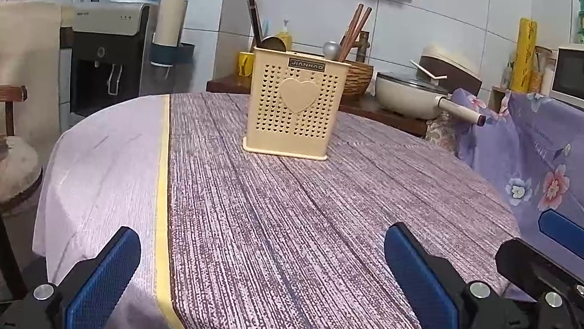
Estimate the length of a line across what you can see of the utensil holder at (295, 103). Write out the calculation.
Real span ~ 13.3 cm
Edge pixels: (250, 99), (337, 110)
Span in pixels = sqrt((337 - 250)**2 + (110 - 99)**2) = 88 px
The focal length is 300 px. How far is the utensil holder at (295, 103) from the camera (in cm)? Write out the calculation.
Distance from the camera = focal length * real span / span in pixels = 300 * 13.3 / 88 = 45.3 cm
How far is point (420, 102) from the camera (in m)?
0.914
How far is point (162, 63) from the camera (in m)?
0.929
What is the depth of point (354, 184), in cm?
40.2
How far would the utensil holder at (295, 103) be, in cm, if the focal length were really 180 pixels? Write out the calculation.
Distance from the camera = focal length * real span / span in pixels = 180 * 13.3 / 88 = 27.2 cm
